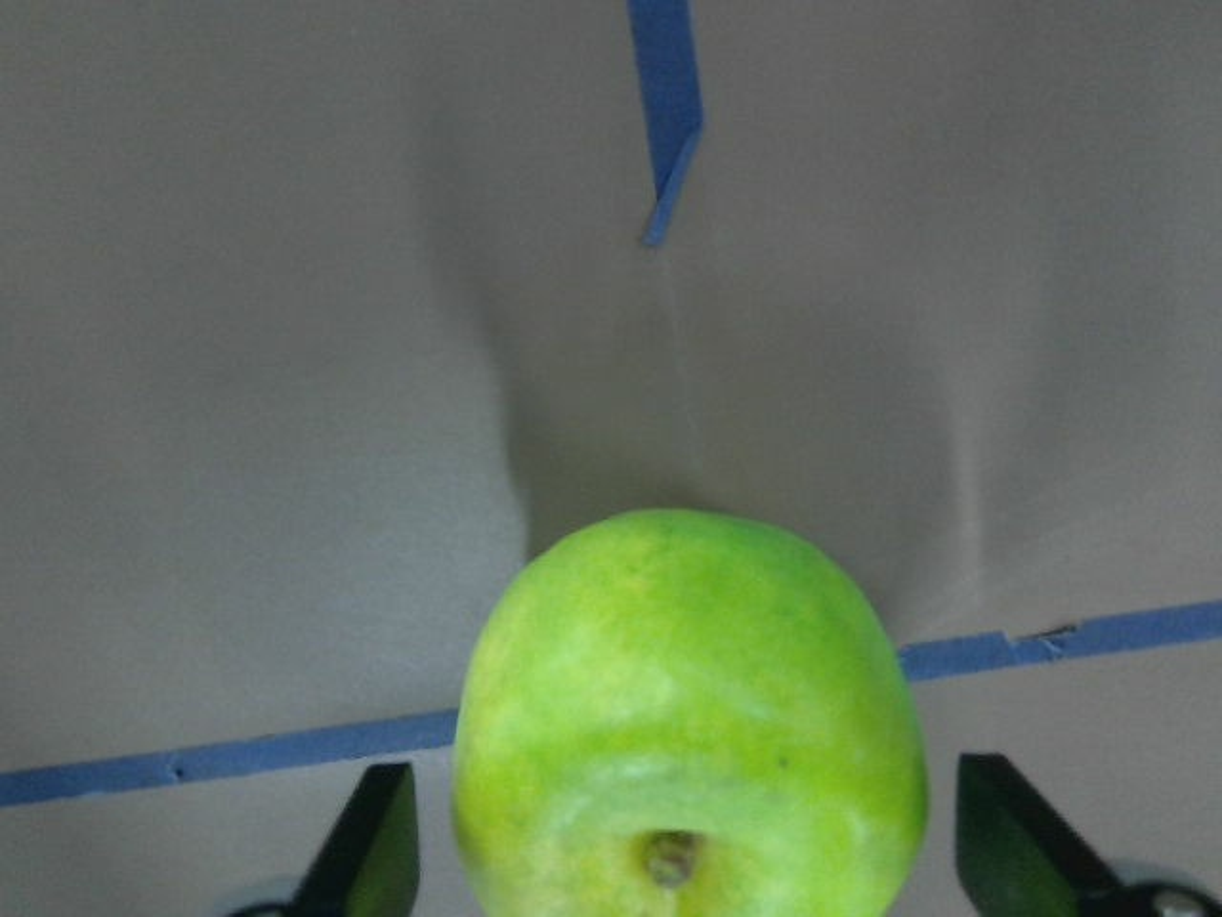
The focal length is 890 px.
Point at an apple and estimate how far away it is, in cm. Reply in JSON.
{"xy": [690, 736], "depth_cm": 12.1}
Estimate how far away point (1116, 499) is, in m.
0.176
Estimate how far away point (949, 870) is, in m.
0.216
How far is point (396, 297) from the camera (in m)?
0.163
